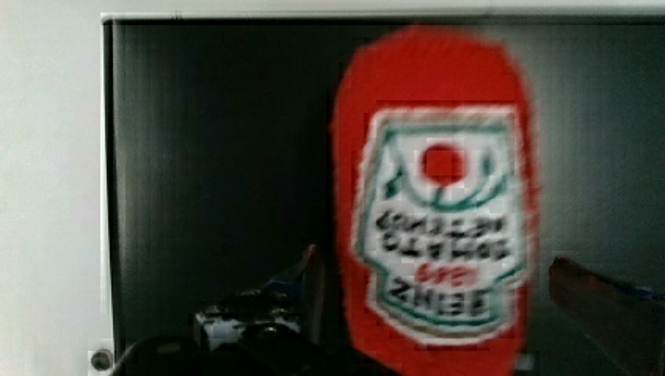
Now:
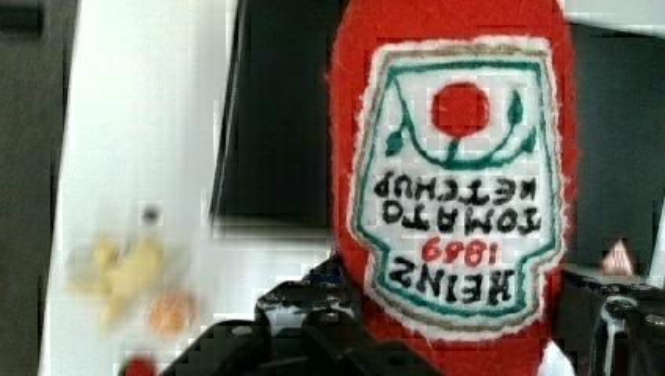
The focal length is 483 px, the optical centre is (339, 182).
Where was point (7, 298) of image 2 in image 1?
out of view
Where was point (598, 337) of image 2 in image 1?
on the gripper
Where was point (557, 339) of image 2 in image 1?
on the gripper
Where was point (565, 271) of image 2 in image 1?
on the gripper
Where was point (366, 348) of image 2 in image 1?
on the gripper
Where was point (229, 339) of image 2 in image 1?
on the gripper
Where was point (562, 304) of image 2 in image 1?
on the gripper
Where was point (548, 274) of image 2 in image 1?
moved
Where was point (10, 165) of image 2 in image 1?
out of view
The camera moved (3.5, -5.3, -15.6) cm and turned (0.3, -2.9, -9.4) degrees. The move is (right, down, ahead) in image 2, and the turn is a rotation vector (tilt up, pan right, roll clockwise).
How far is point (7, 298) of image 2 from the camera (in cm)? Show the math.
In image 1: out of view, so can't triangulate
Estimated depth ≈ 130.7 cm
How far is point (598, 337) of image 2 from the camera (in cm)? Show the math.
In image 1: it moves with the camera, so can't triangulate
Estimated depth ≈ 11.9 cm
